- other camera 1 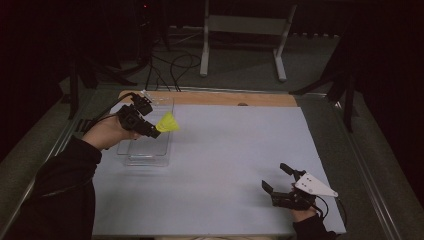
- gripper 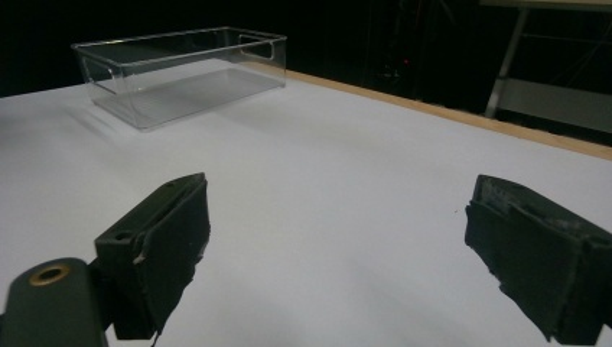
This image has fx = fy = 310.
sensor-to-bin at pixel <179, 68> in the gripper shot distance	37.1 centimetres
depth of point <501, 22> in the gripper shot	121.8 centimetres
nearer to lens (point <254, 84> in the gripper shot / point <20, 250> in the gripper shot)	Point <20, 250> in the gripper shot
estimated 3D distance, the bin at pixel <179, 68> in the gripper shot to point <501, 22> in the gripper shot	133.2 centimetres
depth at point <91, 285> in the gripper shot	5.5 centimetres
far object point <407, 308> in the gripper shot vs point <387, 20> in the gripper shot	Point <387, 20> in the gripper shot
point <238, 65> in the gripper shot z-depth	43.4 centimetres
